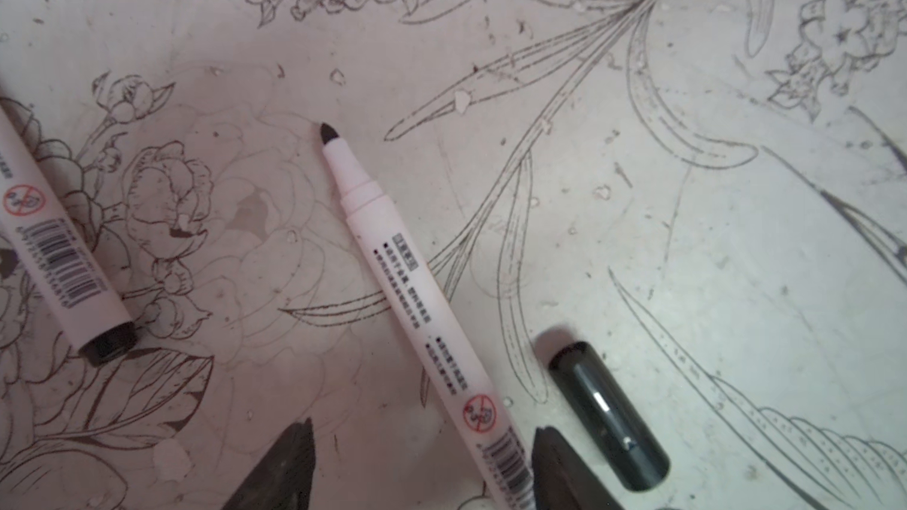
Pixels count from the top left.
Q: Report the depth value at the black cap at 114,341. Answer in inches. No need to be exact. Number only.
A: 4
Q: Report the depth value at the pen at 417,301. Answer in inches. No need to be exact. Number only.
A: 4
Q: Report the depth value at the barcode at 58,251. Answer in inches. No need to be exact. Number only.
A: 4
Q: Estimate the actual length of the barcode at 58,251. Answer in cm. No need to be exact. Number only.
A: 2
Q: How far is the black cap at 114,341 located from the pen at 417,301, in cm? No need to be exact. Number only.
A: 8
